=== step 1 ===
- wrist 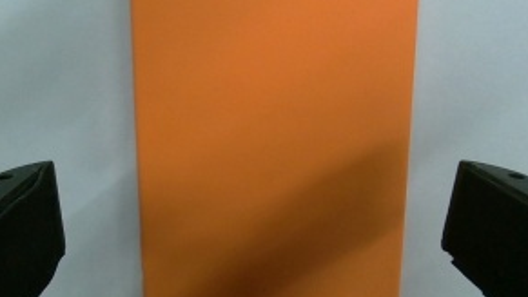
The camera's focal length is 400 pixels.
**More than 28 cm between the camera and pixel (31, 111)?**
No.

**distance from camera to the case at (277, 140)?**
10.9 cm.

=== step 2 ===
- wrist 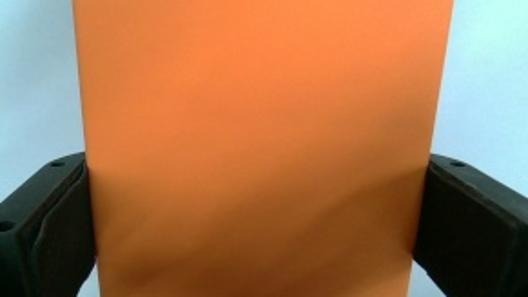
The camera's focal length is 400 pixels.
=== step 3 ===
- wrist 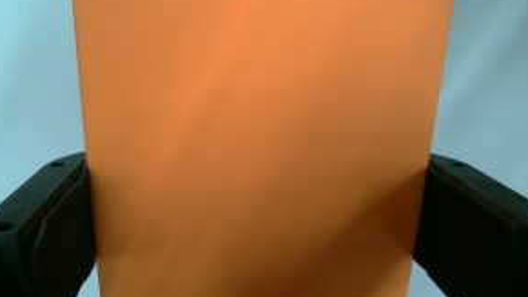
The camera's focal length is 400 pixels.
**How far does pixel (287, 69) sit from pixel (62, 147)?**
16.7 cm.

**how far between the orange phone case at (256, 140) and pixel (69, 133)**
15.8 cm.

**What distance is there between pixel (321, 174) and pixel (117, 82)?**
4.5 cm.

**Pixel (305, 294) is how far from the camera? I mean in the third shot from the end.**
11.5 cm.

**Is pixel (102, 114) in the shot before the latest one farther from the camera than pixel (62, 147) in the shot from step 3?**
No.

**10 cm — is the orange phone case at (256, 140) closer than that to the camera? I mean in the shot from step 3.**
Yes.

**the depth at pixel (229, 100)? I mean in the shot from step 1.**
10.6 cm.

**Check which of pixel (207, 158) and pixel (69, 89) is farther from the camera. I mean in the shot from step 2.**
Pixel (69, 89).

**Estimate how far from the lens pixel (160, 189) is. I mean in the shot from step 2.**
7.9 cm.

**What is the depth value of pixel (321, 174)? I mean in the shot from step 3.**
8.3 cm.

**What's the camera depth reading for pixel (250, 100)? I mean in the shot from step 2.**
7.7 cm.

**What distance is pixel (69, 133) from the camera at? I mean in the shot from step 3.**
20.1 cm.

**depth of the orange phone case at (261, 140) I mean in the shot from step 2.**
7.9 cm.

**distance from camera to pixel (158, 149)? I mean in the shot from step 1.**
10.6 cm.

